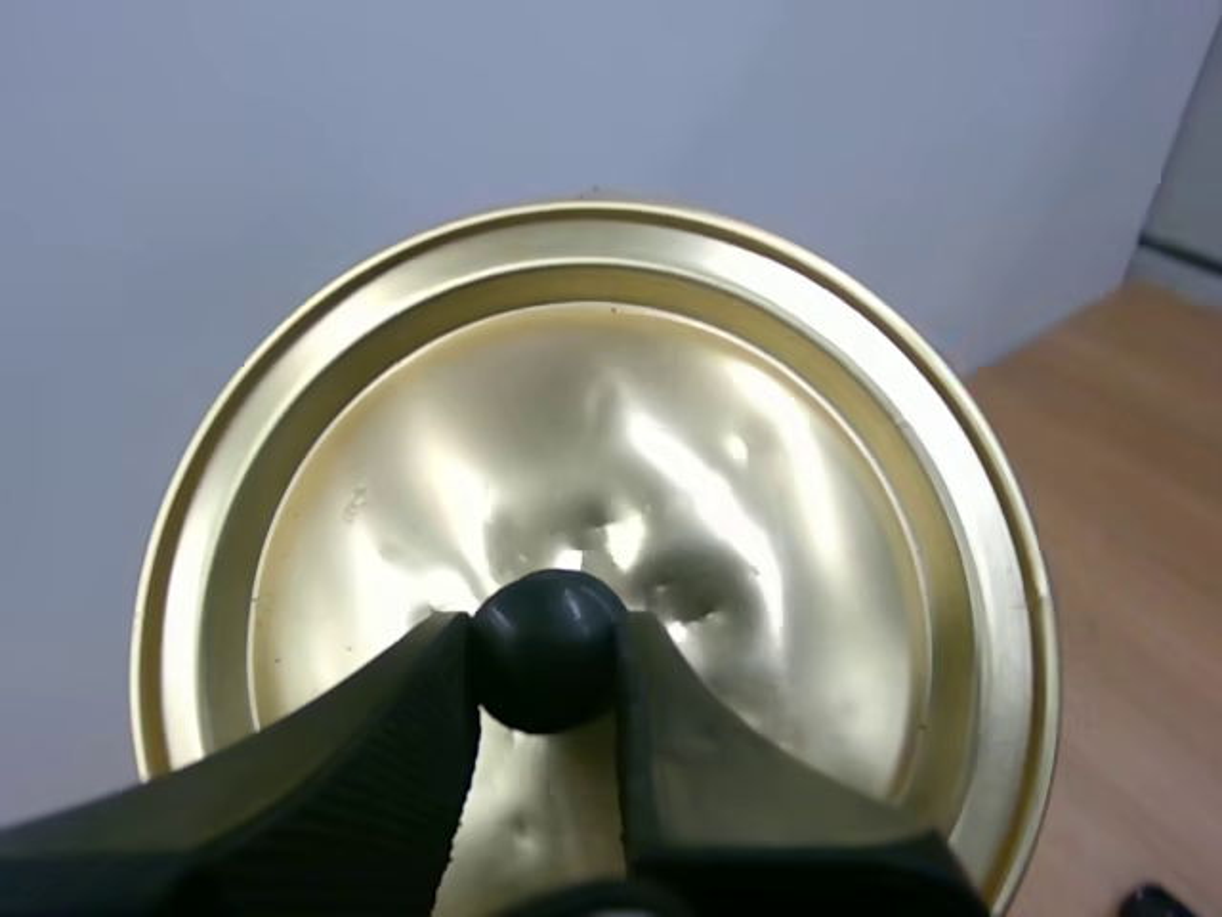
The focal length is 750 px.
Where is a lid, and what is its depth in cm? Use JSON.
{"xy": [652, 400], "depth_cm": 15.3}
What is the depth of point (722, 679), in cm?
14.4
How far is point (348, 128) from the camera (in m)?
0.273
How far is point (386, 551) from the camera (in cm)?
15.4
